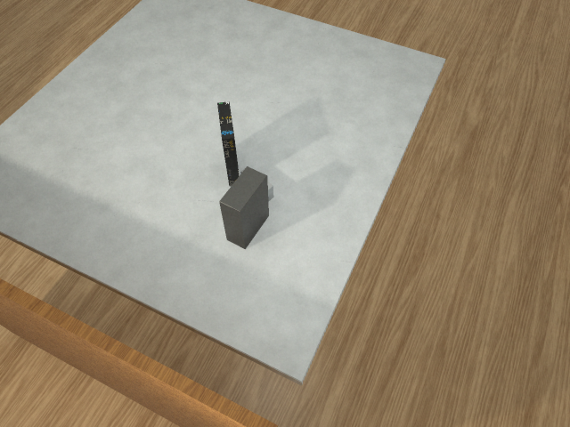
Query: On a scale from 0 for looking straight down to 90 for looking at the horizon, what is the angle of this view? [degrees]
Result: 33
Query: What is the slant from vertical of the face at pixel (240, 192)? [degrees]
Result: 90
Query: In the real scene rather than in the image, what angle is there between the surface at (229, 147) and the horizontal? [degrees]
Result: 90
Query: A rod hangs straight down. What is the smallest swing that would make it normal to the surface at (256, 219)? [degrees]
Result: 90
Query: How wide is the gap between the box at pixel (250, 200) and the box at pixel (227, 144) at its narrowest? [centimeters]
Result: 7.5
